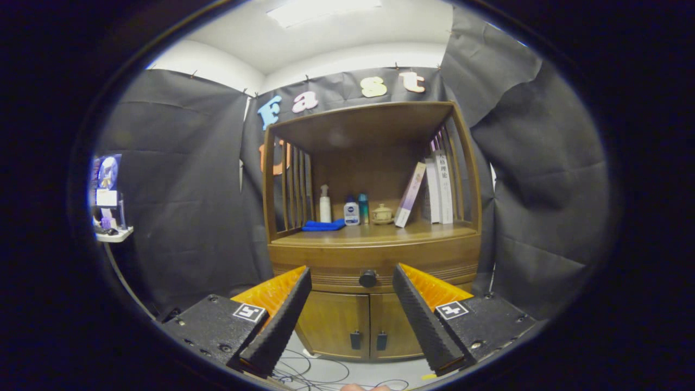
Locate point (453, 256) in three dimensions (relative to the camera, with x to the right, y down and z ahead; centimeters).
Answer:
(22.9, 15.2, 32.5)

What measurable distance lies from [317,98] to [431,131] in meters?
1.118

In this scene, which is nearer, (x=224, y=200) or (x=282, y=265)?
(x=282, y=265)

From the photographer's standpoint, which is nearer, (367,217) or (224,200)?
(367,217)

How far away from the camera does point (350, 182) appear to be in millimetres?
744

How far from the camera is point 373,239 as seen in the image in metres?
0.424

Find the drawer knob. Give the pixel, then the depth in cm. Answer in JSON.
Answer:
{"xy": [368, 279], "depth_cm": 31.9}

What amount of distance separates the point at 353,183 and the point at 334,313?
56.7 centimetres

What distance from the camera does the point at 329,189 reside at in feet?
2.494

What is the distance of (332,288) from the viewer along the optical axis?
0.373 metres

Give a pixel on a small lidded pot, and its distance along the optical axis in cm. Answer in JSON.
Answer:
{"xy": [382, 214], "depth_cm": 63.5}

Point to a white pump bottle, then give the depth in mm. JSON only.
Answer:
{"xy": [325, 204], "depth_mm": 712}

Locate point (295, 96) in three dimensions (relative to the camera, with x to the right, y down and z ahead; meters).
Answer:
(-0.516, -1.045, 1.259)

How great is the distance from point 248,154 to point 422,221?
124.1 centimetres

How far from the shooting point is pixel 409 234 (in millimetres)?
433

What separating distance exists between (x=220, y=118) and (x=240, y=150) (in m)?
0.364

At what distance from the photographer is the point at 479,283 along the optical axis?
2.257 ft

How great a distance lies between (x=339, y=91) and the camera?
3.912ft

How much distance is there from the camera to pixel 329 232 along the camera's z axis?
0.562m

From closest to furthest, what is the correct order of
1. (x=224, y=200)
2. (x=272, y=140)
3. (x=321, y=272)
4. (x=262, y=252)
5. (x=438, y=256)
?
(x=438, y=256) → (x=321, y=272) → (x=272, y=140) → (x=224, y=200) → (x=262, y=252)

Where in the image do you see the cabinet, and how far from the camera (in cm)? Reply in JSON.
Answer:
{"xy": [374, 303], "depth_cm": 34.8}

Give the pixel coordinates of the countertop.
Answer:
(374, 235)
